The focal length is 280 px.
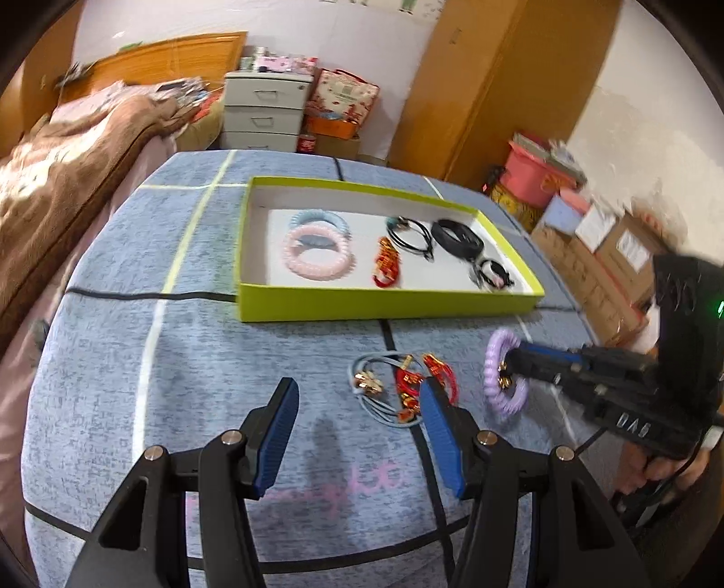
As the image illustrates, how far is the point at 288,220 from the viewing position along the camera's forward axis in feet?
0.812

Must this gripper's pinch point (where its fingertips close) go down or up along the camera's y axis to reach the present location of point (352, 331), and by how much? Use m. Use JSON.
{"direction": "up", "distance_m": 0.022}

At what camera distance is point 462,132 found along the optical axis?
0.888m

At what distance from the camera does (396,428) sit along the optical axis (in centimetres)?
15.0

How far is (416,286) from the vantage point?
0.232 meters

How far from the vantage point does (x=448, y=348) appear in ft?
0.651

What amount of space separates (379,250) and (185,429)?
211 millimetres

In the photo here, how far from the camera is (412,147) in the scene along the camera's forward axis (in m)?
1.318

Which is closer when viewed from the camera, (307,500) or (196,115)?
(307,500)

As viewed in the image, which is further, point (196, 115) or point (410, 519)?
point (196, 115)

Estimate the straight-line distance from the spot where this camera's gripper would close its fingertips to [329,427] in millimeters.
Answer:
34

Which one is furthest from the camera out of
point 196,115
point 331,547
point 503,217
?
point 196,115

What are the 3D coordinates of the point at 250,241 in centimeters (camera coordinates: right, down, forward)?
(-8.9, -5.8, 21.4)

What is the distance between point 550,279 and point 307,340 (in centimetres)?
35.9

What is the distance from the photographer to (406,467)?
0.440ft

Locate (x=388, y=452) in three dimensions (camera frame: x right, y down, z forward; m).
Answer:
(0.017, 0.078, 0.139)

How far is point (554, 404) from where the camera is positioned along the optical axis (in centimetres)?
19.3

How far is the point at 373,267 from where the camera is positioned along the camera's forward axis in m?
0.233

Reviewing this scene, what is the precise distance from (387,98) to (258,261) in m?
1.759

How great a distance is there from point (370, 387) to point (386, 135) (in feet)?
6.156

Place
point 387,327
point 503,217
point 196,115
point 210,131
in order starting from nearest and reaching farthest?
point 387,327 < point 503,217 < point 196,115 < point 210,131

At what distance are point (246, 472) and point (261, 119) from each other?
1.383 metres

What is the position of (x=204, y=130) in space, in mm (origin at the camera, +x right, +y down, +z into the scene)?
(-628, -742, 836)

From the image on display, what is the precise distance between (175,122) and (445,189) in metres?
0.963

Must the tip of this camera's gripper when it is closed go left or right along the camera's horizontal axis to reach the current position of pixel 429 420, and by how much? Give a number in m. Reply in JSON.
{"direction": "right", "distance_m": 0.028}

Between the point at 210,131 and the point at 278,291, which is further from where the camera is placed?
the point at 210,131

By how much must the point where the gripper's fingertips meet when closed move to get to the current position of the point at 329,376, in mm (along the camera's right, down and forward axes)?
(-16, 3, 31)
